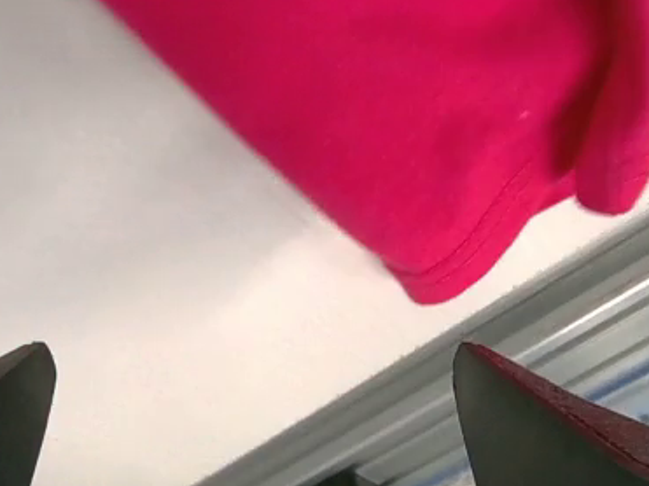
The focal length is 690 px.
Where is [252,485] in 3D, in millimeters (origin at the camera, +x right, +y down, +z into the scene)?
(-34, 111, 308)

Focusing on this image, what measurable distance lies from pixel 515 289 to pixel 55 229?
16.2 cm

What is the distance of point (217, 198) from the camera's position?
19.5cm

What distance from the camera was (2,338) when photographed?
0.682 ft

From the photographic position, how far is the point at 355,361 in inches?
10.44

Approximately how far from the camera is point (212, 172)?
0.188m

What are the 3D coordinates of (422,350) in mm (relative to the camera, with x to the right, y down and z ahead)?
(36, 42, 271)

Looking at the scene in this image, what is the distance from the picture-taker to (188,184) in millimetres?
189

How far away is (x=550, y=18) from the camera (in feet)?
0.573

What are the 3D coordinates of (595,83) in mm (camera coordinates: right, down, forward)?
(68, -40, 185)

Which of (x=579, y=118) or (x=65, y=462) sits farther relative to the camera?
(x=65, y=462)

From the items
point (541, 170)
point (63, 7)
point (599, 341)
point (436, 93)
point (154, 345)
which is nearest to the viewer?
point (63, 7)

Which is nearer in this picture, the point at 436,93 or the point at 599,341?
the point at 436,93

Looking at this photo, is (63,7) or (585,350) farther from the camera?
(585,350)

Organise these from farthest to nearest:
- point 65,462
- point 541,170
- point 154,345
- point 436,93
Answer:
point 65,462
point 154,345
point 541,170
point 436,93

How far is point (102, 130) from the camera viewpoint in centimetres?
17.1

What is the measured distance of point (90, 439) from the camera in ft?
0.839

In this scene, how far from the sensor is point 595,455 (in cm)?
8.9

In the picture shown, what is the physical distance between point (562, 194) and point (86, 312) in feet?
0.496

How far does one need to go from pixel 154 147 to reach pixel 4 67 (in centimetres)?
4.1

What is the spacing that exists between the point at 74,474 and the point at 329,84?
7.68 inches

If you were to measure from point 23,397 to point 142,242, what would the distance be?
79mm

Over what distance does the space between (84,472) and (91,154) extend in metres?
0.156
